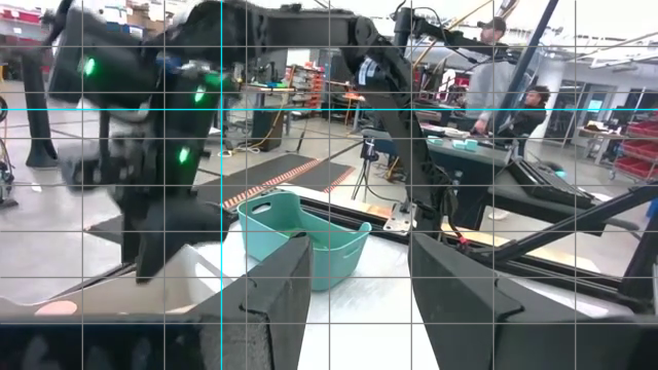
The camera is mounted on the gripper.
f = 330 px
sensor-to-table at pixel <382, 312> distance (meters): 0.47
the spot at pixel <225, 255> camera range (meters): 0.55
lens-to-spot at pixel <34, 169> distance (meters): 2.86
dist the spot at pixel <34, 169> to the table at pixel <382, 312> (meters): 3.59
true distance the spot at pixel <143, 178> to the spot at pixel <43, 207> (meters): 2.87
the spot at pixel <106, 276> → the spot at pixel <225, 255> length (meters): 0.17
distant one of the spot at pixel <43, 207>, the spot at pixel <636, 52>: spot at pixel <636, 52>
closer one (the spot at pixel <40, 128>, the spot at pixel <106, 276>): spot at pixel <106, 276>
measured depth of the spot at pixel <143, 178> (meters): 0.29
